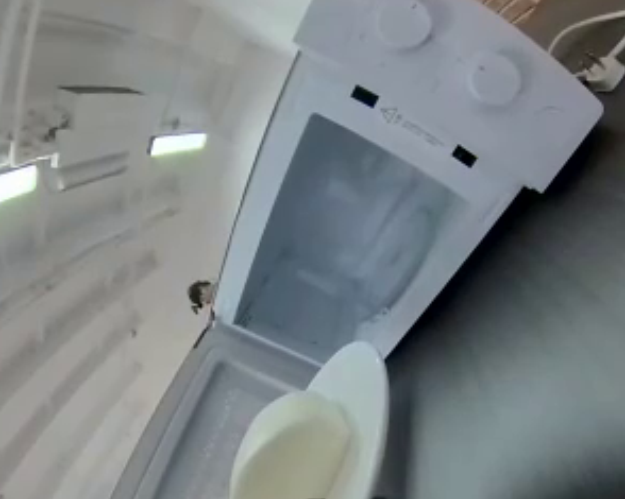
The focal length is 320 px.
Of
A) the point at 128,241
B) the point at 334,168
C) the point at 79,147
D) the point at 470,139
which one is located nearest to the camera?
the point at 470,139

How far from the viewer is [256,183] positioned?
338 mm

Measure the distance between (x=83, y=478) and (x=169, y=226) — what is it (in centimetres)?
439.9

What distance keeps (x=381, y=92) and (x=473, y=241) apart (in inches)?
6.66

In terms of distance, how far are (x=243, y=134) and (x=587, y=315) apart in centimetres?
513.2

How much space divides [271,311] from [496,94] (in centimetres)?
36.8

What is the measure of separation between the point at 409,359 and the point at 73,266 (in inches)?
164.81

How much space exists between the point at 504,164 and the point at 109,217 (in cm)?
455.6

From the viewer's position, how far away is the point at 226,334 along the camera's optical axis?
41.3 cm

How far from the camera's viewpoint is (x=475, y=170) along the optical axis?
288mm

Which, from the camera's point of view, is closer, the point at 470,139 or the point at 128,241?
the point at 470,139

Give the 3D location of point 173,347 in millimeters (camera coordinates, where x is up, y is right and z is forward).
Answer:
(-1599, -2471, 5262)

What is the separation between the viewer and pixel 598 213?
19.2 centimetres

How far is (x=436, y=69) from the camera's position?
23.6 cm

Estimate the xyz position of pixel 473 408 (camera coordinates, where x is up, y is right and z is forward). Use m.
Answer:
(-0.121, 0.127, 0.211)

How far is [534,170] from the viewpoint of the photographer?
246mm

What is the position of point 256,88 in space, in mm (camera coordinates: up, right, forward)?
(2338, -816, 4668)

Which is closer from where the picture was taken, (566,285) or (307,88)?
(566,285)

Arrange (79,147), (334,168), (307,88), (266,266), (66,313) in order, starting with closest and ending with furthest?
(307,88), (334,168), (266,266), (79,147), (66,313)

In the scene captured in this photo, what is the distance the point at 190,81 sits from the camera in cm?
382.1

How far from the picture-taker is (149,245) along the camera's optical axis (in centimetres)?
496.3

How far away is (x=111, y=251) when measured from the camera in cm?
411.9

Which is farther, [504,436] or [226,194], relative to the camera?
[226,194]
